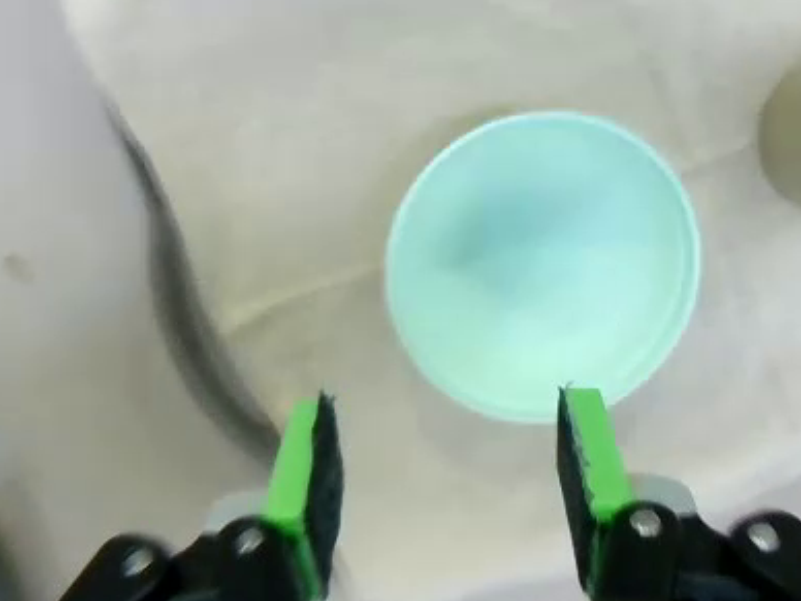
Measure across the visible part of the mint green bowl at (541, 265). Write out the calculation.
Real size ≈ 11.4 cm
Opposite edges: (389, 314), (694, 216)
Apparent size = √((694 − 389)² + (314 − 216)²) = 320 px
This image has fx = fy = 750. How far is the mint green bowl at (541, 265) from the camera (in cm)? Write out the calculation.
Distance from the camera = focal length × real size / apparent size = 750 × 11.4 / 320 = 26.7 cm
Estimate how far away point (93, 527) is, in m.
0.31
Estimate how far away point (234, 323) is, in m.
0.28
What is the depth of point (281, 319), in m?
0.29
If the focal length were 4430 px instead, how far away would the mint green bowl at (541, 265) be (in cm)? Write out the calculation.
Distance from the camera = focal length × real size / apparent size = 4430 × 11.4 / 320 = 157.8 cm
